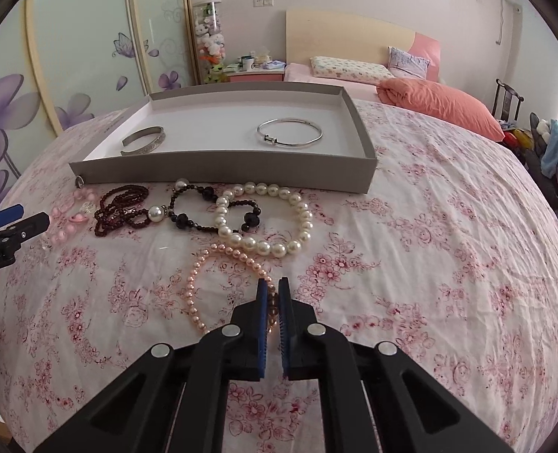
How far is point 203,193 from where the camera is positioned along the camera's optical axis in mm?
172

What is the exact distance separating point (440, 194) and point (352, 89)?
1.396m

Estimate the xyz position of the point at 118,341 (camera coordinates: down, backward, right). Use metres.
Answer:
(0.071, -0.101, -0.098)

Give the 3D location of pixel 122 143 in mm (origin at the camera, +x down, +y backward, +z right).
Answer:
(-111, -237, -206)

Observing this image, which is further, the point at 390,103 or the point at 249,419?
the point at 390,103

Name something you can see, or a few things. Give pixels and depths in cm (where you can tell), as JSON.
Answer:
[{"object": "white pearl bracelet", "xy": [270, 217]}, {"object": "shallow grey cardboard tray", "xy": [222, 175], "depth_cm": 17.8}, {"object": "thin silver bangle", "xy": [289, 133]}]

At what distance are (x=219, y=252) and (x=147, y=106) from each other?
335mm

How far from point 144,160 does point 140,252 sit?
0.271 ft

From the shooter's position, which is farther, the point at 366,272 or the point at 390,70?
the point at 390,70

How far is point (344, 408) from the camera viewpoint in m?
0.040

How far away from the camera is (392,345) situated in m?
0.062

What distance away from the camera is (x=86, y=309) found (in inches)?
4.38

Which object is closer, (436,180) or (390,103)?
(436,180)

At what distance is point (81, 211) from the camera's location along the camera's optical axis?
16.3 centimetres

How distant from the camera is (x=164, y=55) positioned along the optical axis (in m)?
1.215

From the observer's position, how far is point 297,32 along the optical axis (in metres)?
1.435

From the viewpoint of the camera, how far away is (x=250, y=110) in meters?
0.285

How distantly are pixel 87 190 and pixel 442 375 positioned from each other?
0.342 m
